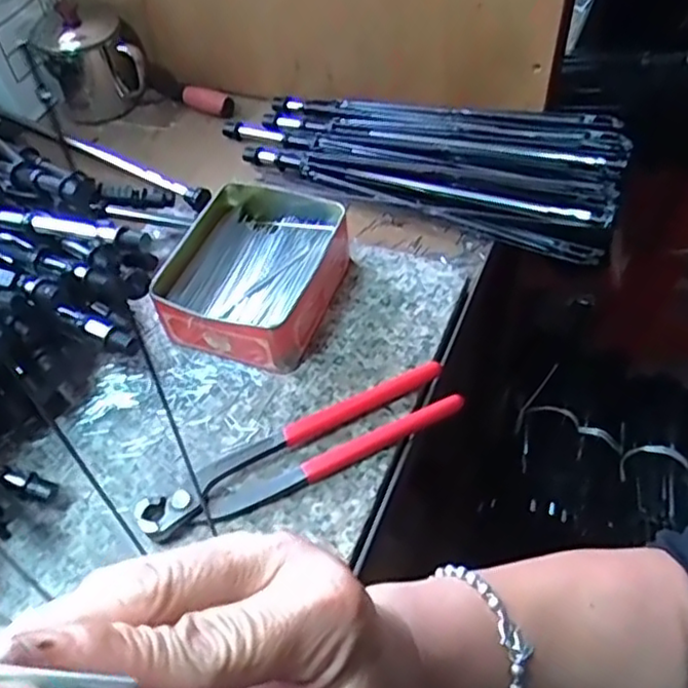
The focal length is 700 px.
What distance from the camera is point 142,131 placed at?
0.670 metres

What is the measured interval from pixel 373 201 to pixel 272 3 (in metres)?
0.201

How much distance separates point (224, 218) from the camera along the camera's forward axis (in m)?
0.523

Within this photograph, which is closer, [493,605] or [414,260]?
[493,605]

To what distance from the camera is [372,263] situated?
51.1cm

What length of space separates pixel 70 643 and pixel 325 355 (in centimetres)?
32.9

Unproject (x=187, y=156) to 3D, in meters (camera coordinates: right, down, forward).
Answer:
(-0.147, -0.176, 0.655)

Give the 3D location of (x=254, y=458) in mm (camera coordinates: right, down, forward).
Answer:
(-53, 67, 410)

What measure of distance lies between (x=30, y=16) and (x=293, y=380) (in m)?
0.450

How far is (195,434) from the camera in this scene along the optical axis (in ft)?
1.431

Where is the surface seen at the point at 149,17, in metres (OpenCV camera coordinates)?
(-0.185, -0.309, 0.661)

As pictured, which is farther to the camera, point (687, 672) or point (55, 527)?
point (55, 527)

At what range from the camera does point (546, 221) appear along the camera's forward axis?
19.80 inches

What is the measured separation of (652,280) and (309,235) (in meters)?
1.104

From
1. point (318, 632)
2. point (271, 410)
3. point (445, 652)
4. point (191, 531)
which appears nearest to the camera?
point (318, 632)

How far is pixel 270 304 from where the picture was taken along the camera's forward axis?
0.460m

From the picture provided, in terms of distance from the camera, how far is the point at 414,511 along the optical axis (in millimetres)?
1035

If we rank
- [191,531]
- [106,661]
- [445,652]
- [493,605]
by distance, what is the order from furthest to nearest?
1. [191,531]
2. [493,605]
3. [445,652]
4. [106,661]

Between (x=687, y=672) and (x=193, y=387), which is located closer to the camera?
(x=687, y=672)

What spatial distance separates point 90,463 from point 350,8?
41.9 centimetres

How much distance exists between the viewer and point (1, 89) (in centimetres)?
64.6

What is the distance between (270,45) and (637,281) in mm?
993

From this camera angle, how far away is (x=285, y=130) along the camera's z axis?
636 mm
